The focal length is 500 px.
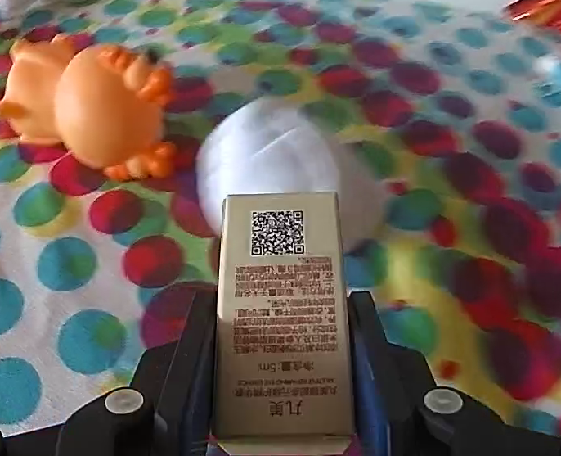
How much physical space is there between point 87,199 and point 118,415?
0.14 m

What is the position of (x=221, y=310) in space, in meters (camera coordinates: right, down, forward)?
(-0.013, 0.018, 0.109)

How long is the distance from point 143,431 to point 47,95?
159 mm

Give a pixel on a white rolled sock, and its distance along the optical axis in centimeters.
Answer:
(275, 155), 15.9 centimeters

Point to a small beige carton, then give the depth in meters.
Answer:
[281, 319], 0.107 meters

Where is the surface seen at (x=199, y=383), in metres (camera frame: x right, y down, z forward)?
(-0.015, 0.028, 0.088)

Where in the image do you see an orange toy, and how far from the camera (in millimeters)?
(96,104), 179 millimeters

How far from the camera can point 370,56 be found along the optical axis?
0.896ft

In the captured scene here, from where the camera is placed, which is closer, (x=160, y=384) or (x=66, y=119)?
(x=160, y=384)

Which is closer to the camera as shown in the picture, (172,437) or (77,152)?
(172,437)

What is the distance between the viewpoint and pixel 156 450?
72mm

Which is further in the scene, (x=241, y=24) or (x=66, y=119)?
(x=241, y=24)

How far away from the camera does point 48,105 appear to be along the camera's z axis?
18.7 centimetres

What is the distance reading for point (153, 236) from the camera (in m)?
0.19

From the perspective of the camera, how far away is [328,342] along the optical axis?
0.339 feet

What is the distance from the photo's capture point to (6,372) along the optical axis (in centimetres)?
15.2

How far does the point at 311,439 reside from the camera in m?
0.09

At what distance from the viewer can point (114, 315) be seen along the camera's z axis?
170 mm

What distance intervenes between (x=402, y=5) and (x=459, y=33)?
0.04 m
